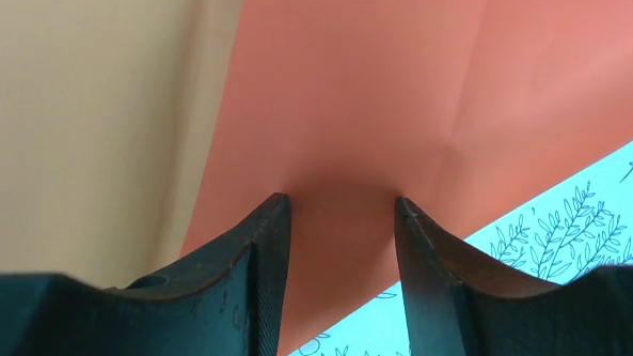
What's the depth of the orange paper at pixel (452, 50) in this frame? I need it in cm.
Its depth is about 14.8 centimeters.
The orange paper on the left side of the tool? Yes or no?
No.
